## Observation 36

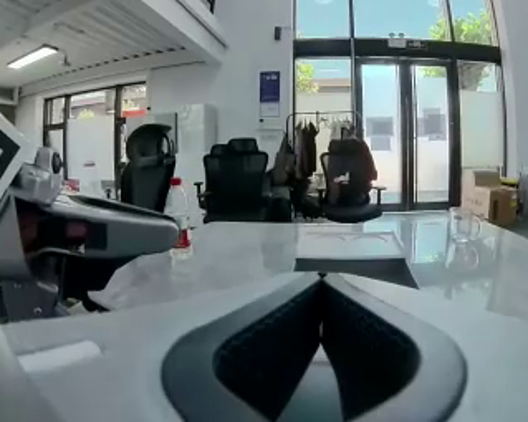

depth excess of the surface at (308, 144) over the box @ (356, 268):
8.4 feet
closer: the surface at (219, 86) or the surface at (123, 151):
The surface at (219, 86)
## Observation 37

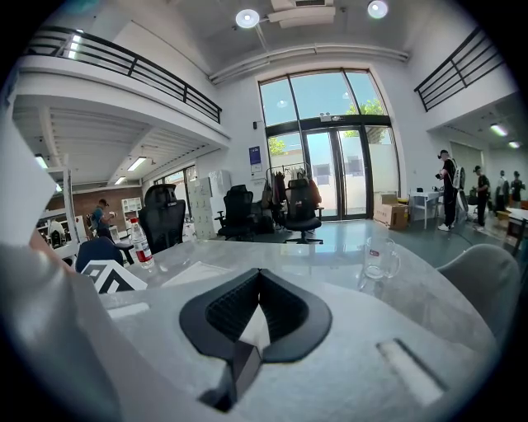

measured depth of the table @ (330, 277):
1.0 feet
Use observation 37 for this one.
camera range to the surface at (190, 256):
1.7 feet
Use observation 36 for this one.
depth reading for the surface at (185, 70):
11.5 feet
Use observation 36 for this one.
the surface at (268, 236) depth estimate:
3.0 feet
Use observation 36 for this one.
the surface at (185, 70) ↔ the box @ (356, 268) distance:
13.2 feet
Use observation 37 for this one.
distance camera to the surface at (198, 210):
11.1 feet
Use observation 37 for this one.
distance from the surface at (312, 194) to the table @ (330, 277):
6.4 feet
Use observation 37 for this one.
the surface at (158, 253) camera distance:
1.8 feet
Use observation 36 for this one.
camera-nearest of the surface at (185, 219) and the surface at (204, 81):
The surface at (185, 219)
